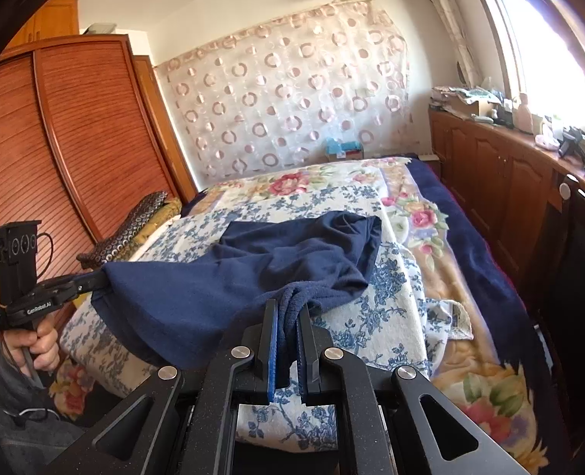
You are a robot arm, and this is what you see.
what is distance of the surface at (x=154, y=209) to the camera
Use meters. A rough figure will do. 0.6 metres.
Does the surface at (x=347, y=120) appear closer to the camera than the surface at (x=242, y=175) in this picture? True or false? True.
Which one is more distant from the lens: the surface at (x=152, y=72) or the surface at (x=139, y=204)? The surface at (x=152, y=72).
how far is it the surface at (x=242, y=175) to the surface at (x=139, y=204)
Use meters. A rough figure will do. 1.8 metres.
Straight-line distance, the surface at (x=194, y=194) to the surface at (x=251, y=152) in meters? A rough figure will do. 0.8 metres.
